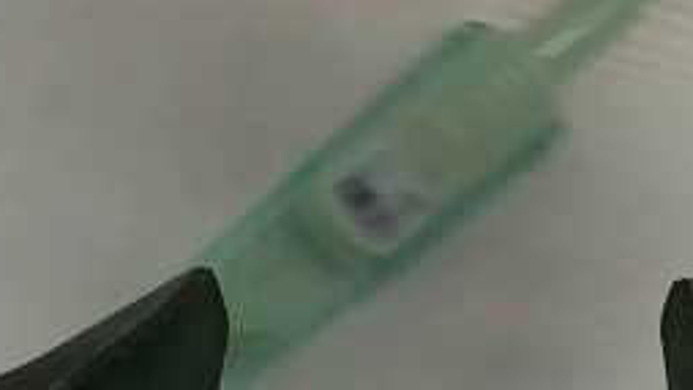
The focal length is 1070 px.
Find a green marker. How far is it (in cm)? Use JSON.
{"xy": [465, 118], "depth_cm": 18.2}
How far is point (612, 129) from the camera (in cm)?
19.5
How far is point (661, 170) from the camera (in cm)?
19.6
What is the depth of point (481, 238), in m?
0.197
